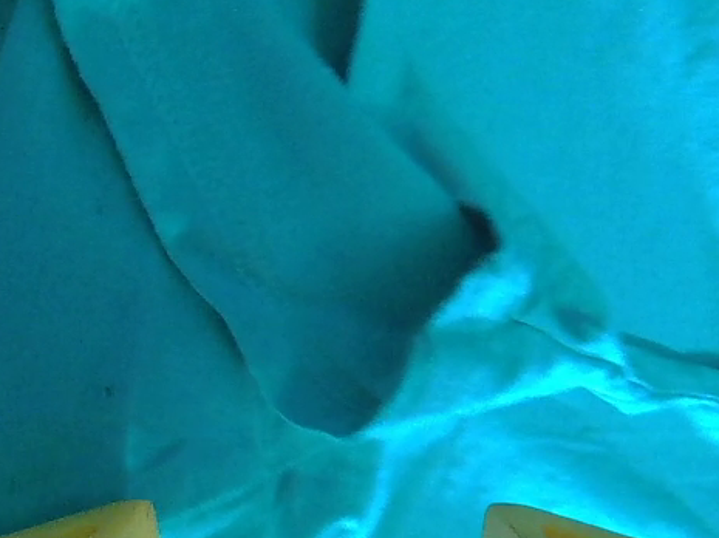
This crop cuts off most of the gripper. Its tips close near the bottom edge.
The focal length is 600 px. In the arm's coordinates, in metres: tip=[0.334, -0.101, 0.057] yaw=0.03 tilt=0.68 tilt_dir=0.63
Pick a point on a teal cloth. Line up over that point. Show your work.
Teal cloth: pixel (158, 243)
Where the gripper would land: (240, 477)
Error right in the image: about -0.013 m
Error up in the image: about 0.045 m
Image right, in the arm's axes = (cos(yaw), sin(yaw)) = (cos(0.03), sin(0.03)) = (1.000, 0.030)
Image up, in the arm's axes = (-sin(yaw), cos(yaw)) = (-0.030, 1.000)
Move = error right * image right + error up * image up = -0.013 * (1.000, 0.030) + 0.045 * (-0.030, 1.000) = (-0.014, 0.045) m
Target = tip + move = (0.334, -0.101) + (-0.014, 0.045) = (0.320, -0.056) m
Length of the move = sqrt((-0.014)^2 + 0.045^2) = 0.047 m
Lined up to begin with (within 0.02 m)? 0.047 >= 0.02, so no
